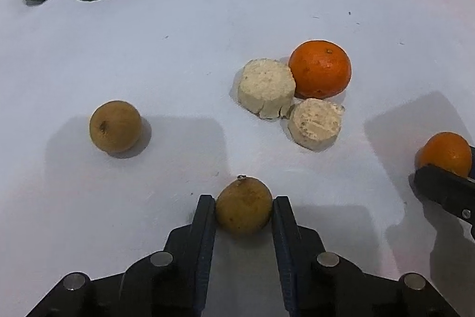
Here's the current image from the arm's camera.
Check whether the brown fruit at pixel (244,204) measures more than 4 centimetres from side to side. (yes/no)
no
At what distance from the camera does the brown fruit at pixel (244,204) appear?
It's roughly 11.1 centimetres from the lens.
